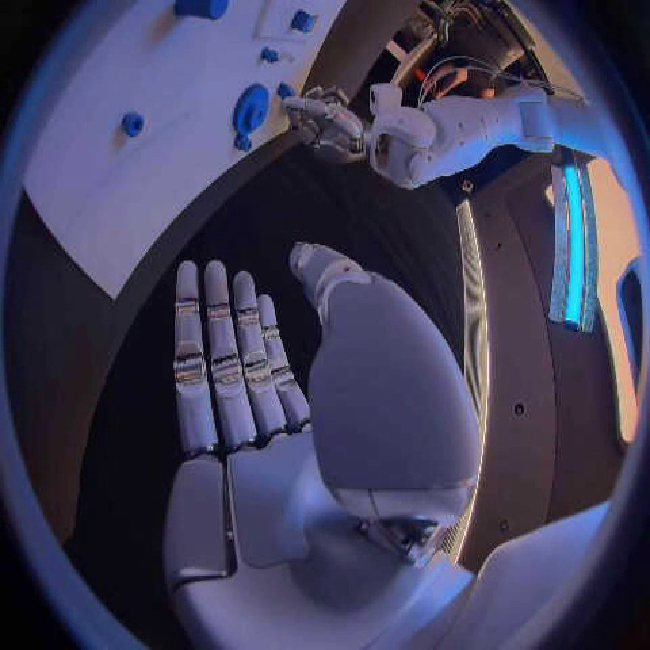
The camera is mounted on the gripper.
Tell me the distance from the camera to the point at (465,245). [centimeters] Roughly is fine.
171 centimetres
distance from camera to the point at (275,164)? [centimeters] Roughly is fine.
38 centimetres
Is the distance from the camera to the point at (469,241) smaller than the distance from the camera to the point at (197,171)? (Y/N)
N
